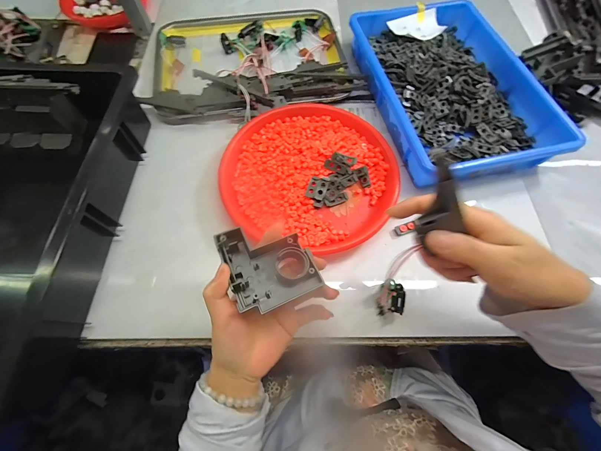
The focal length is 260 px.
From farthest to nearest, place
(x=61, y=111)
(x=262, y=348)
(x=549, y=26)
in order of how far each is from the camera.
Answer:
(x=549, y=26)
(x=61, y=111)
(x=262, y=348)

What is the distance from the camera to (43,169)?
0.575 metres

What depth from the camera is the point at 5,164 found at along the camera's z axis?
518 mm

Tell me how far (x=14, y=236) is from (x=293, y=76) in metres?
0.655

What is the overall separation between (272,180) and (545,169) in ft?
1.433

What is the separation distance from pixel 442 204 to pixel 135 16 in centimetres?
68.6

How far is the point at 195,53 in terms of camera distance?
52.8 cm

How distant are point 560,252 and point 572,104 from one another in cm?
28.6

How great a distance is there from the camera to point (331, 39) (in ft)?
1.753

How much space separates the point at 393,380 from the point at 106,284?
16.33 inches

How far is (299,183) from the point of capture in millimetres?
400

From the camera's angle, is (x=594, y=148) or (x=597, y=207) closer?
(x=597, y=207)

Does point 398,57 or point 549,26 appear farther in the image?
point 549,26

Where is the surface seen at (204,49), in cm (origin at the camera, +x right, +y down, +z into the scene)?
(-19.5, -35.6, 53.5)

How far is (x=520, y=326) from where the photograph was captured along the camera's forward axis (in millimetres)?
246

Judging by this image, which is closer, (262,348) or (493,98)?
(262,348)

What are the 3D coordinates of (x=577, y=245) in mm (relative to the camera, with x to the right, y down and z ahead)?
(404, 29, 385)

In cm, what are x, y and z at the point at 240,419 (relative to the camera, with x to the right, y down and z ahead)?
(-5.5, 17.8, 24.2)

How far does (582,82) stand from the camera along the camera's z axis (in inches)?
17.88

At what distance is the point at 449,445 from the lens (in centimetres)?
27.1

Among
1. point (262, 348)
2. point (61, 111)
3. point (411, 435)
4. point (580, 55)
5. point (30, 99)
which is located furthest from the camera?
point (580, 55)

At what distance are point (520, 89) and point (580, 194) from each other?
193 mm

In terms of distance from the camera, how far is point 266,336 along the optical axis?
261mm
